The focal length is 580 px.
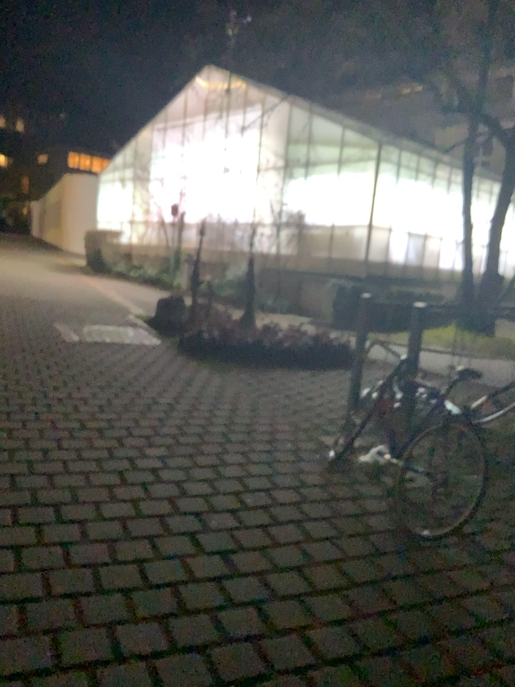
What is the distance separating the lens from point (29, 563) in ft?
7.99

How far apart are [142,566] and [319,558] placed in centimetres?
84

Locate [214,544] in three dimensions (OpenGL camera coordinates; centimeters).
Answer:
(-20, -100, -277)

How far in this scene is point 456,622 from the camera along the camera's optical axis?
7.91 ft

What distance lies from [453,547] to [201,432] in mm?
2013

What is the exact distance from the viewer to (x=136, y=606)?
7.37 ft

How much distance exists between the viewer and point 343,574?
8.74 feet

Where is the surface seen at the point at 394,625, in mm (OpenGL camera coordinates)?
(559, -1173, -2348)

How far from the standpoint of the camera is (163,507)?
3078mm

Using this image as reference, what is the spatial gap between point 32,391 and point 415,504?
124 inches

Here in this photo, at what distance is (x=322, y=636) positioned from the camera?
2.23 metres

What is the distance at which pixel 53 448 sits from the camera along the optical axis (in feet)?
12.1

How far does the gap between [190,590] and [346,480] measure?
1.60 m

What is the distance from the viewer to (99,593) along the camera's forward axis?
230 centimetres

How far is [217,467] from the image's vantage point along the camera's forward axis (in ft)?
12.3

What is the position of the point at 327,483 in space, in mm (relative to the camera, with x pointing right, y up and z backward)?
(449, -932, -3670)
